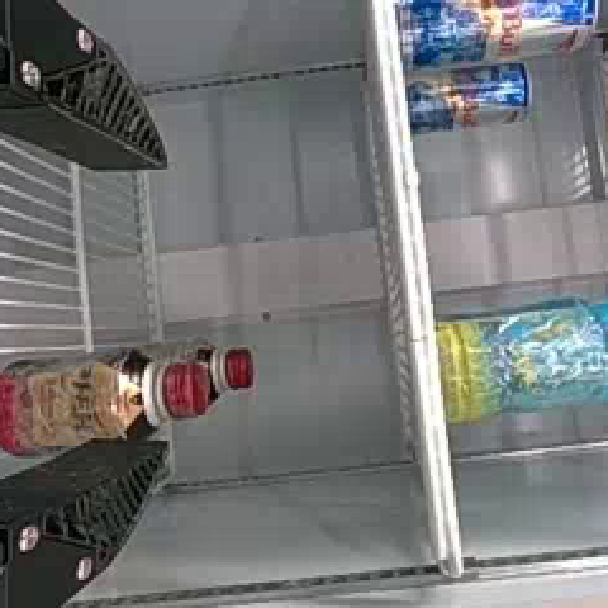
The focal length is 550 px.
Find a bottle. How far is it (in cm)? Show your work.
Pixel: (563, 353)
Opposite edges: (588, 306), (599, 404)
Apparent span = sqrt((599 - 588)**2 + (404 - 306)**2) = 99 px
True span ~ 6.3 cm
Depth = focal length * true span / apparent span = 550 * 6.3 / 99 = 35.0 cm
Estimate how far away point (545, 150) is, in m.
0.669
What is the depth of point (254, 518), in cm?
49.5
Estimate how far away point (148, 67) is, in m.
0.601
